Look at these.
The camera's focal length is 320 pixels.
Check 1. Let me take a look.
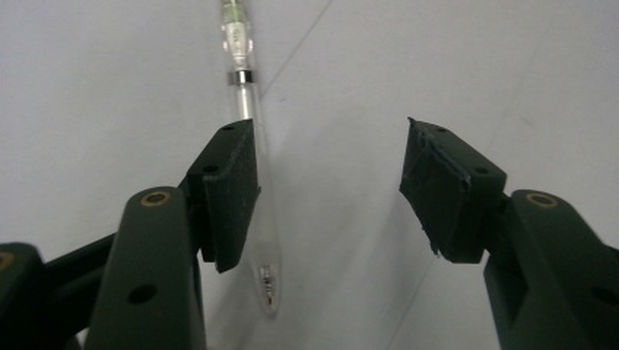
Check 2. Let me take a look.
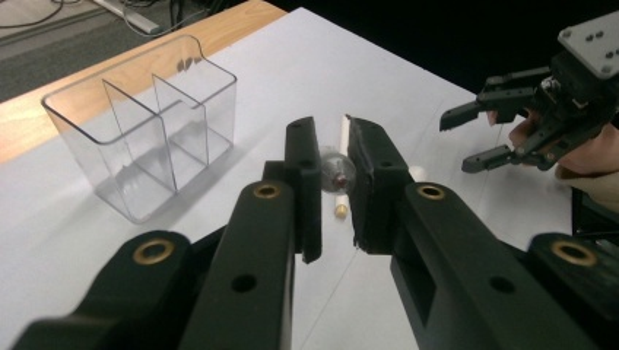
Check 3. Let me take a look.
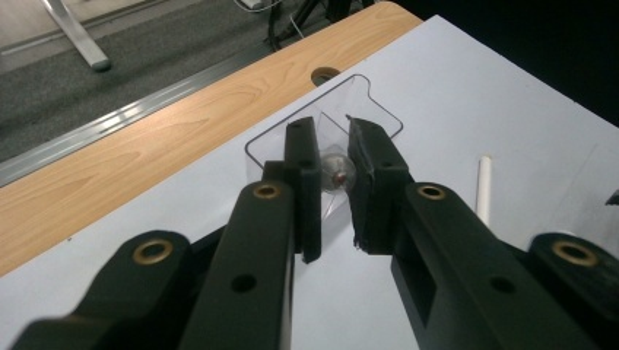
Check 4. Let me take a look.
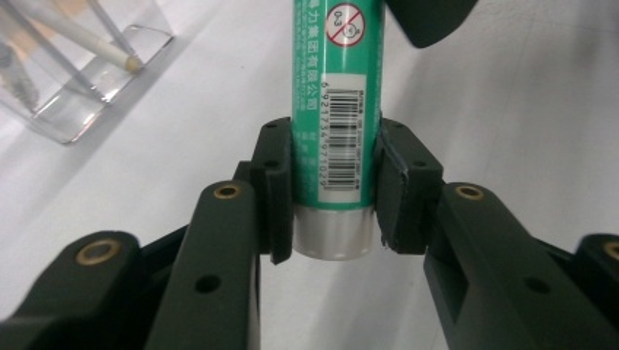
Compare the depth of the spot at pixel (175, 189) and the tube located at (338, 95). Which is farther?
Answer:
The spot at pixel (175, 189).
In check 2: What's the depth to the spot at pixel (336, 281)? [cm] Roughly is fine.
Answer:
27 cm.
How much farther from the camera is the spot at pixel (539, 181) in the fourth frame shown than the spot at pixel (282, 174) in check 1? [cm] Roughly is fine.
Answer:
4 cm.
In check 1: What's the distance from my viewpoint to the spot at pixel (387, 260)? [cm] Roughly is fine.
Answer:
12 cm.
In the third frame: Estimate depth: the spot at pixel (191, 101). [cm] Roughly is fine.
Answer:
39 cm.
